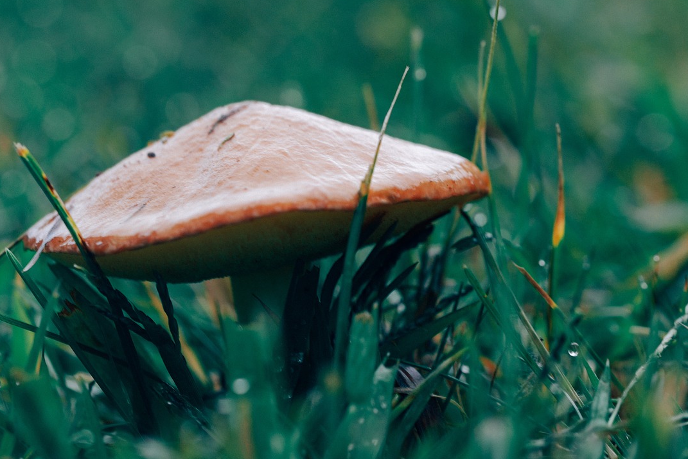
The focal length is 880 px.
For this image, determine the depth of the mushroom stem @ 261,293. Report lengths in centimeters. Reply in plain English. Measured from the camera, the mushroom stem @ 261,293 is 13.2 cm away.
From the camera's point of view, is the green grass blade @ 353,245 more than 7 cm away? Yes.
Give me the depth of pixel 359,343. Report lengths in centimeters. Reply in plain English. The depth of pixel 359,343 is 10.7 cm.
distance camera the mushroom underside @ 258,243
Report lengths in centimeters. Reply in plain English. The camera sees the mushroom underside @ 258,243 at a depth of 11.3 cm.
